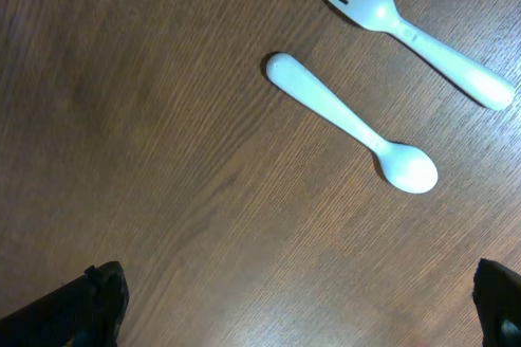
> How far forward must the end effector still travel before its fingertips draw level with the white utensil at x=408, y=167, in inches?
6.4 in ahead.
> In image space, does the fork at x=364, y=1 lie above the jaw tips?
Yes.
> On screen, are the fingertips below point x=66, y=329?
No.
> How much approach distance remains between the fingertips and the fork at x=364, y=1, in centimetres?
Roughly 17.0 cm.
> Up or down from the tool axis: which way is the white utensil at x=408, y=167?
The gripper should go down.
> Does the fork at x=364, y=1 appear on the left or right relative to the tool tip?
Should be right.
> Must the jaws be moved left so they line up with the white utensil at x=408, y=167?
No.
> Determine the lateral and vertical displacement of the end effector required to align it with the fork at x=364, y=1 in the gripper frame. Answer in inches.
It's 1.8 in to the right and 2.7 in up.
